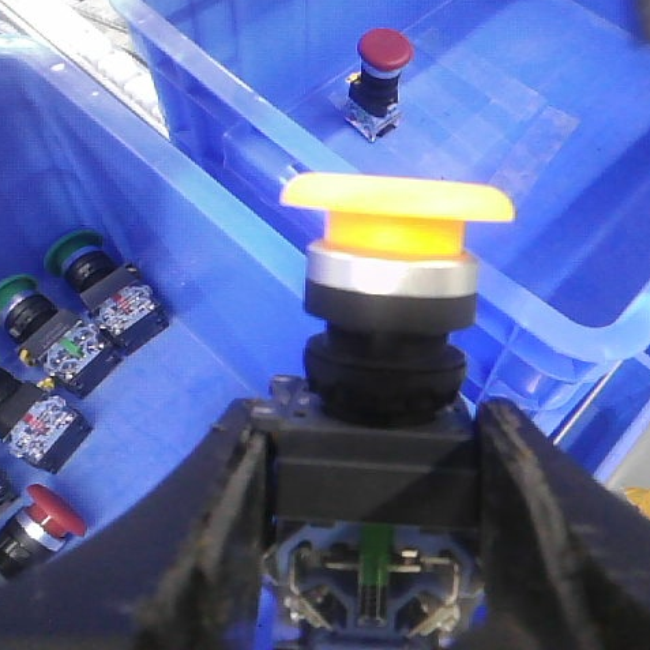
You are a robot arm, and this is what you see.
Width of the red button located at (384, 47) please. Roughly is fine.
The red button located at (384, 47): about 4 cm.
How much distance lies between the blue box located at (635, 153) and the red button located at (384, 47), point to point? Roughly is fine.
Roughly 22 cm.
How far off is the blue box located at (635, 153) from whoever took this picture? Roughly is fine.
54 cm from the camera.
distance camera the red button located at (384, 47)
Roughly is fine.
Roughly 47 cm from the viewpoint.
